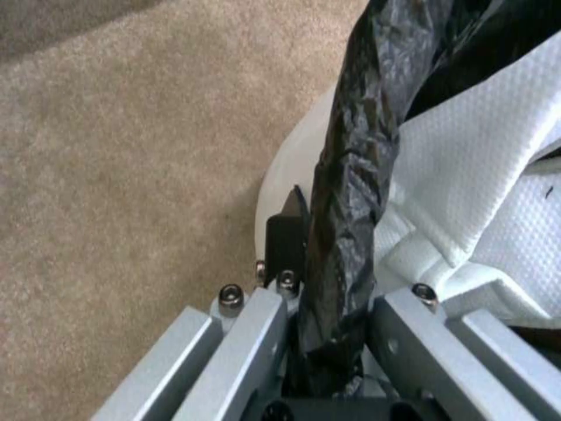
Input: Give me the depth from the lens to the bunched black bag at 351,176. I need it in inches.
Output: 3.2 in.
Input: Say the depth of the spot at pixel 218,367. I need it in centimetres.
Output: 7.0 cm.
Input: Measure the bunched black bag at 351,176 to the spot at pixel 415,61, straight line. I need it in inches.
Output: 1.3 in.
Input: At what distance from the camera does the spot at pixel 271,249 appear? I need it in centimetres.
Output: 11.5 cm.
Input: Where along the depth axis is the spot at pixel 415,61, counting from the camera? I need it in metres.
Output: 0.084 m.
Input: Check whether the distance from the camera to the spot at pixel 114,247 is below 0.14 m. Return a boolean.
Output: False
